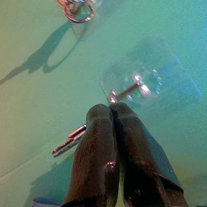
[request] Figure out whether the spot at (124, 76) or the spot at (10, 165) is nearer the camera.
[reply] spot at (124, 76)
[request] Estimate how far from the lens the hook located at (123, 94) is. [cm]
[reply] 12.5
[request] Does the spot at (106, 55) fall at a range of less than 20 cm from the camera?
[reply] yes
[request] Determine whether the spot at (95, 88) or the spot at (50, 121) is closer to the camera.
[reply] spot at (95, 88)
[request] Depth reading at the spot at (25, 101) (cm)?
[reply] 19.2
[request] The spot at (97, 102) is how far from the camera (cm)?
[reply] 13.6
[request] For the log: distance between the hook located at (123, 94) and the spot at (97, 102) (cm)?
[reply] 2.2
